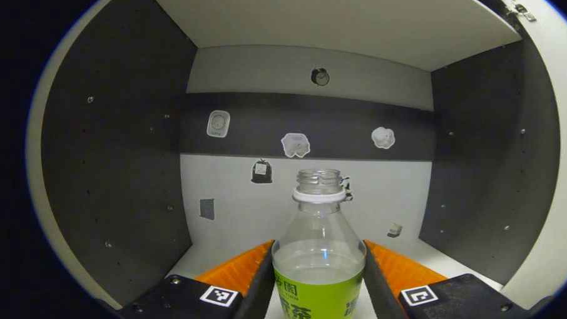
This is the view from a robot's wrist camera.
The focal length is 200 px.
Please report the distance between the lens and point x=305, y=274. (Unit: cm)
About 9.8 centimetres.
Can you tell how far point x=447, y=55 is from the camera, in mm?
227 millimetres.
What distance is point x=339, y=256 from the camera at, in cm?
Its depth is about 10.2 centimetres.
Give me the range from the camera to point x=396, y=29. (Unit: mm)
That's 205 millimetres.
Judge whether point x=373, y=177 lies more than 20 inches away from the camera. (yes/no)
No
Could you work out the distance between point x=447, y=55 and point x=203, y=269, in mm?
Close to 615 millimetres.
